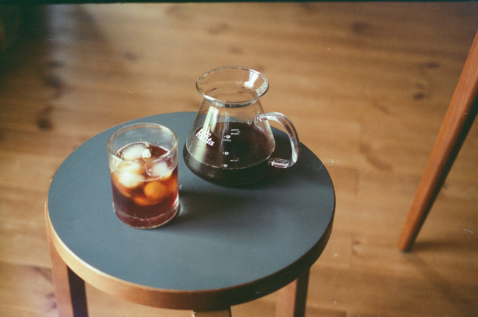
Query: Could you check if the ice cube located at (133, 150) is closer to the camera than 50 in?
Result: Yes.
Query: Tell me how far it is between the drinking glass located at (144, 174) and the black round tabletop located at (200, 222). [inches]
Result: The estimated distance from the black round tabletop located at (200, 222) to the drinking glass located at (144, 174) is 4.1 in.
Query: Which is more close to camera, the drinking glass located at (144, 174) or point (231, 89)?
Result: For the drinking glass located at (144, 174) versus point (231, 89), closer to the camera is the drinking glass located at (144, 174).
Query: At what distance from the camera does the black round tabletop located at (200, 222) appear, in inches?
Result: The black round tabletop located at (200, 222) sits 36.1 in from the camera.
Query: How far does the camera sit from point (313, 211), in inches?
Result: Measured from the camera, point (313, 211) is 37.3 in away.
